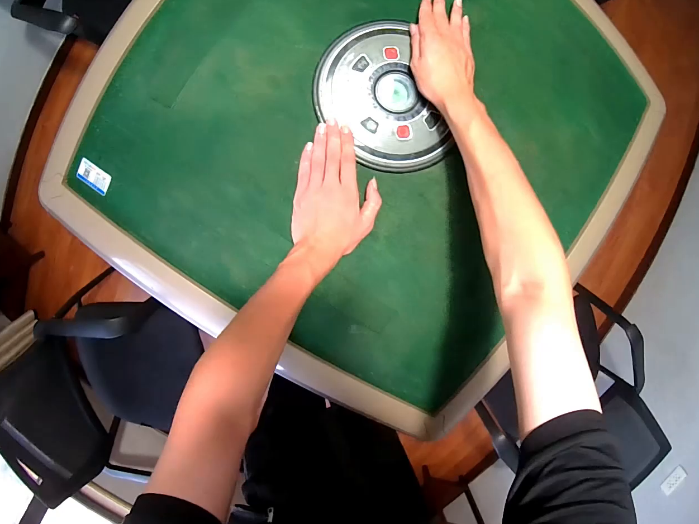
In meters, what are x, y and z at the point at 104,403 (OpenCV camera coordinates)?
(-0.860, 0.485, 0.892)

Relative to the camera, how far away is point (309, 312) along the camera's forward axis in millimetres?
521

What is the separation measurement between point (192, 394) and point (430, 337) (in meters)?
0.389

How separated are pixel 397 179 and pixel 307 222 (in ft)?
0.463

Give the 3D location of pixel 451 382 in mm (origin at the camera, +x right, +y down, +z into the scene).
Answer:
(186, 221, 580)

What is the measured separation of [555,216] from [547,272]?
0.289m

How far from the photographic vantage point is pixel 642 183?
116.4 cm

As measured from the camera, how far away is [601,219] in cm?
50.3

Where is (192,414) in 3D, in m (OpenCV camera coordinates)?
(-0.133, 0.127, 0.247)

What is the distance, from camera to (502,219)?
326 mm

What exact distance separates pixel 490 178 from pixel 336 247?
218 mm

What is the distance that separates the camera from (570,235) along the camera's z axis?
51.1 centimetres

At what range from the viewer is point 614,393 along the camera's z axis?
896mm

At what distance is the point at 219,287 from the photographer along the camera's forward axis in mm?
492

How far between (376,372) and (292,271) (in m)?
0.256

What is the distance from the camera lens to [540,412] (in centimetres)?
21.4

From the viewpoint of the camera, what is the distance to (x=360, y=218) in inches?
18.07
